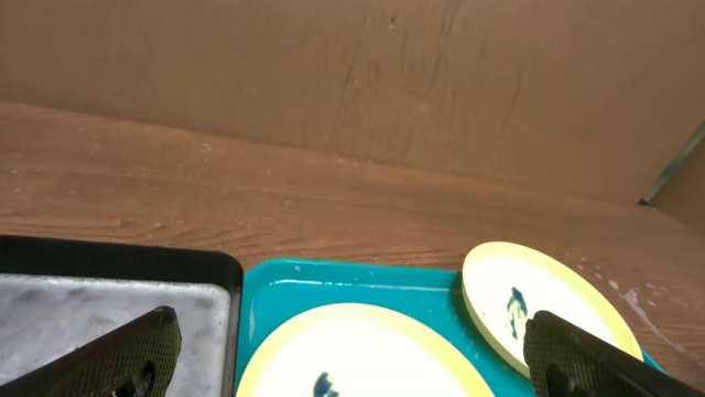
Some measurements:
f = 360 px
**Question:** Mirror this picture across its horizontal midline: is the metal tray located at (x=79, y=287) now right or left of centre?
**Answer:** left

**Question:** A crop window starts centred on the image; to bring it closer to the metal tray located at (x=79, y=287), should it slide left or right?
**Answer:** left

